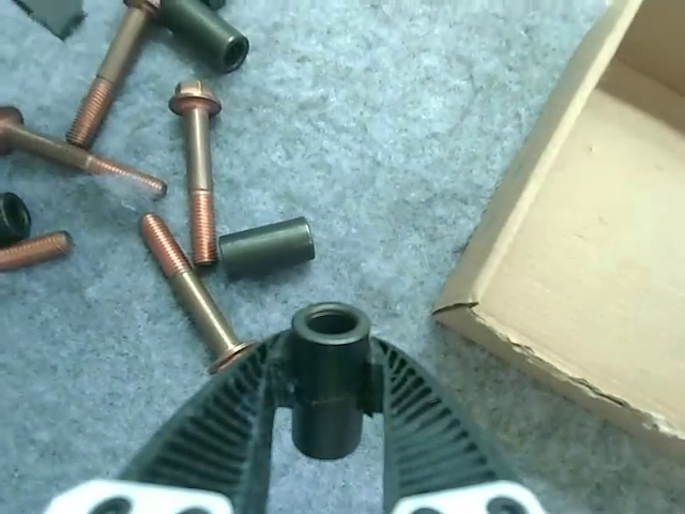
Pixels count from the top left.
(1) If you stretched a string from the spot at <79, 220> straight to the spot at <145, 26>, how long would it be?
A: 5.3 cm B: 8.6 cm
Solution: B: 8.6 cm
(2) Report the depth value at the spot at <79, 220>.
A: 11.5 cm B: 19.4 cm
Solution: B: 19.4 cm
(3) Which has the lower depth value, the spot at <659, 147> or the spot at <177, 356>?
A: the spot at <177, 356> B: the spot at <659, 147>
Solution: A: the spot at <177, 356>
(4) Can you tell me which is farther away, the spot at <5, 216> or the spot at <554, 199>?
A: the spot at <5, 216> B: the spot at <554, 199>
Solution: B: the spot at <554, 199>
(5) What is the distance between the camera and the spot at <145, 26>?
A: 31.8 cm B: 20.5 cm C: 76.4 cm D: 49.3 cm
Solution: B: 20.5 cm
(6) need distance the spot at <594, 145> to the spot at <659, 147>
A: 1.5 cm B: 3.1 cm C: 0.7 cm
Solution: B: 3.1 cm
(7) distance from camera to the spot at <594, 145>?
A: 21.5 cm B: 33.2 cm
Solution: A: 21.5 cm
(8) Between the spot at <554, 199> and the spot at <177, 356>, how far is it?
A: 9.3 cm B: 16.8 cm
Solution: B: 16.8 cm
